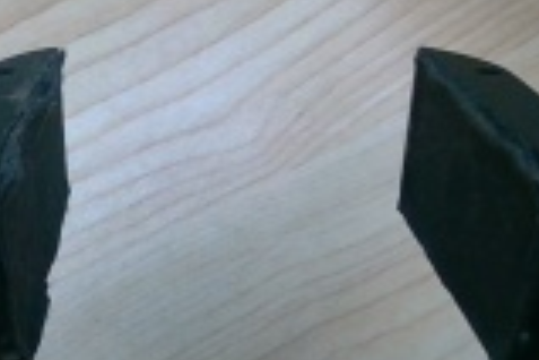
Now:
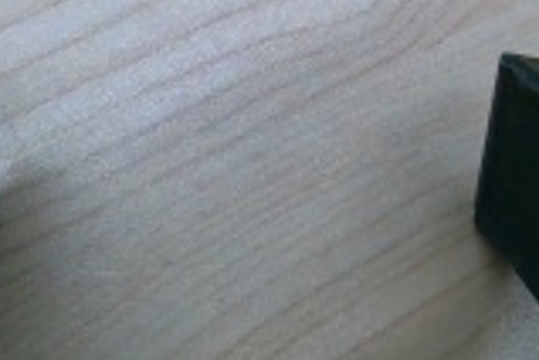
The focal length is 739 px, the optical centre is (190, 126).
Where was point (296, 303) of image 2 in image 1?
[185, 349]
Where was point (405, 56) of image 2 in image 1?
[275, 175]
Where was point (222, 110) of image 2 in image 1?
[142, 213]
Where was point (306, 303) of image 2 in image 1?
[192, 349]
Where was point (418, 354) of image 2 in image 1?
out of view
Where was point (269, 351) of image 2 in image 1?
out of view
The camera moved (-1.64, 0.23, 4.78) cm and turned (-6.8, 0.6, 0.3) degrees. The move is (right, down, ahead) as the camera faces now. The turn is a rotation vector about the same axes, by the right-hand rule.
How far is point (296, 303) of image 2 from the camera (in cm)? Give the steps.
In image 1: (185, 349)
Lens distortion: small
Corrected for the turn = (185, 349) rotated by (6.8, -0.6, -0.3) degrees = (178, 256)
Shift in x = 178 - 296 = -118 px
Pixels from centre = 178 - 190 = -12 px
Depth = (focal length * move right - pixels from centre * move ahead) / shift = (739 * (-1.64) - (-12) * 4.78) / (-118) = (-1211.96 - (-57.36)) / (-118) = -1154.6 / (-118) = 9.8 cm
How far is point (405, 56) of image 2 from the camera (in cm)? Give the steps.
In image 1: (275, 175)
Lens distortion: small
Corrected for the turn = (275, 175) rotated by (6.8, -0.6, -0.3) degrees = (267, 87)
Shift in x = 267 - 405 = -138 px
Pixels from centre = 267 - 190 = 77 px
Depth = (focal length * move right - pixels from centre * move ahead) / shift = (739 * (-1.64) - 77 * 4.78) / (-138) = (-1211.96 - 368.06) / (-138) = -1580.02 / (-138) = 11.4 cm
